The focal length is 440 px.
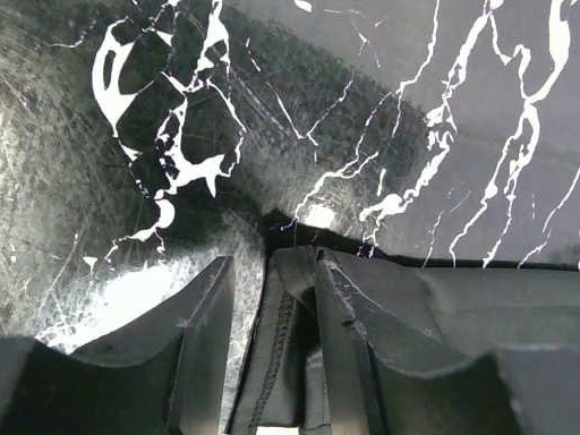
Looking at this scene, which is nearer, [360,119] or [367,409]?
[367,409]

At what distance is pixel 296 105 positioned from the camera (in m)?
0.155

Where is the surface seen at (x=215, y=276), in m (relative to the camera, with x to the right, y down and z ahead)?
(-0.020, 0.016, 0.121)

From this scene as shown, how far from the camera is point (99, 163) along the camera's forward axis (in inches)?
5.33

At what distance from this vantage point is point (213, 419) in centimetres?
11.1

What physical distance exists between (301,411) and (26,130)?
0.161 meters

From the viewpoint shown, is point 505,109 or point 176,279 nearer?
point 176,279

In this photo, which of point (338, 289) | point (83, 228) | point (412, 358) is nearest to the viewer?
point (412, 358)

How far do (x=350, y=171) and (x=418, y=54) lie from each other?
0.051 m

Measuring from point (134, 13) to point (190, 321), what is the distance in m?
0.091

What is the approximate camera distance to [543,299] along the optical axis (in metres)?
0.257

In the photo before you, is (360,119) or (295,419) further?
(295,419)

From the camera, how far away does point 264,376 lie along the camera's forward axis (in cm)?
18.9

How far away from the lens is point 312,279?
171 millimetres

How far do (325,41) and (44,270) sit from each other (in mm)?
120

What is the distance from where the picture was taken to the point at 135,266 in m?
0.152

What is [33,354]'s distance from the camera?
0.036 meters

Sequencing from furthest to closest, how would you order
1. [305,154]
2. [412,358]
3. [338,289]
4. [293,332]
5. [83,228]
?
[293,332] > [305,154] > [83,228] > [338,289] > [412,358]

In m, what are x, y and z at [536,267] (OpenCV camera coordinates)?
(0.135, 0.028, 0.244)

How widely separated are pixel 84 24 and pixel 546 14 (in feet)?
0.591

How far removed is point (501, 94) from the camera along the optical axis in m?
0.191

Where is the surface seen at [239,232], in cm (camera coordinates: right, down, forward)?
(-1.9, 0.6, 16.4)

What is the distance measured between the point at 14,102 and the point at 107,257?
0.055 meters
